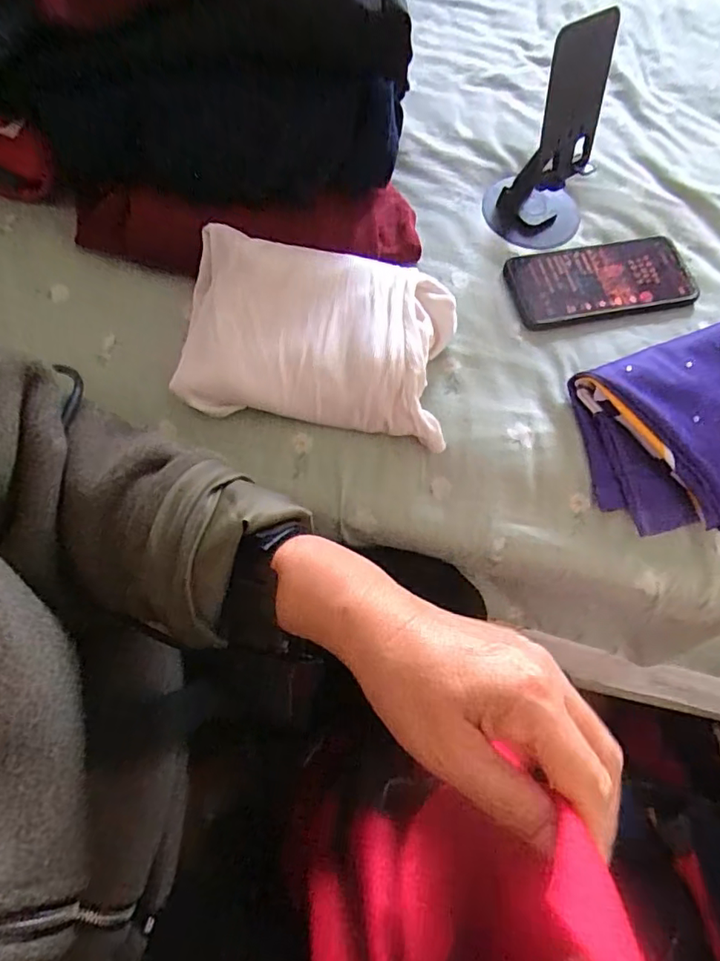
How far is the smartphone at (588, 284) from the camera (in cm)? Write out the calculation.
Edge pixels: (510, 296), (686, 266)
Real size across the line of sight ≈ 16.0 cm
Apparent size = sqrt((686 - 510)^2 + (296 - 266)^2) = 179 px
Focal length ≈ 550 px
Depth = focal length * real size / apparent size = 550 * 16.0 / 179 = 49.2 cm
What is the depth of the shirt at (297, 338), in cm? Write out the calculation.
Edge pixels: (170, 383), (445, 442)
Real size across the line of sight ≈ 21.7 cm
Apparent size = sqrt((445 - 170)^2 + (442 - 383)^2) = 281 px
Depth = focal length * real size / apparent size = 550 * 21.7 / 281 = 42.5 cm
